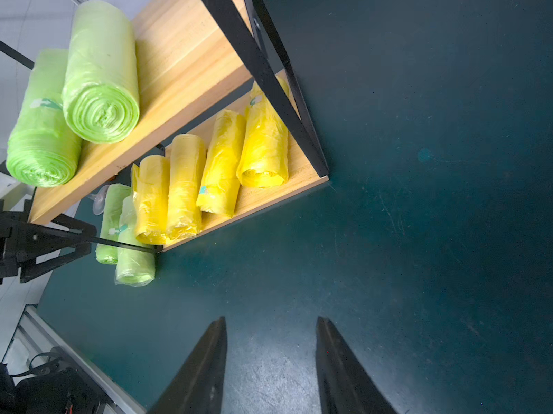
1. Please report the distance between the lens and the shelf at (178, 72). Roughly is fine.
Roughly 17 cm from the viewpoint.
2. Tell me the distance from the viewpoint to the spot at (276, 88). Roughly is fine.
17 cm.
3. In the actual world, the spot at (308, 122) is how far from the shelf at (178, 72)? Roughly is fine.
About 19 cm.
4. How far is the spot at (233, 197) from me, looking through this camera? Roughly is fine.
31 cm or so.
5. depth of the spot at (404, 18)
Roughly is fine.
Somewhere near 31 cm.
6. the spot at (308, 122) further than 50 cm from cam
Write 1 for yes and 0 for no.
0
